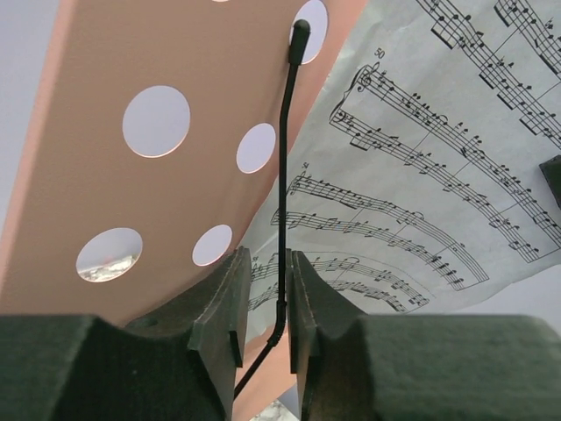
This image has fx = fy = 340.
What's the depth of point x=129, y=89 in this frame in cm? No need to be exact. 8
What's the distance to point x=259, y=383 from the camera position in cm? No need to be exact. 23
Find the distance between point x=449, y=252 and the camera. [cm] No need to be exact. 23
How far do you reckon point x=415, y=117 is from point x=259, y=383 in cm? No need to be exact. 19
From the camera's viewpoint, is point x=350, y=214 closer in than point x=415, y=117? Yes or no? no
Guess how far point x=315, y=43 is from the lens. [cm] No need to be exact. 12
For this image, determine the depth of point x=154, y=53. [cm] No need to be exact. 8
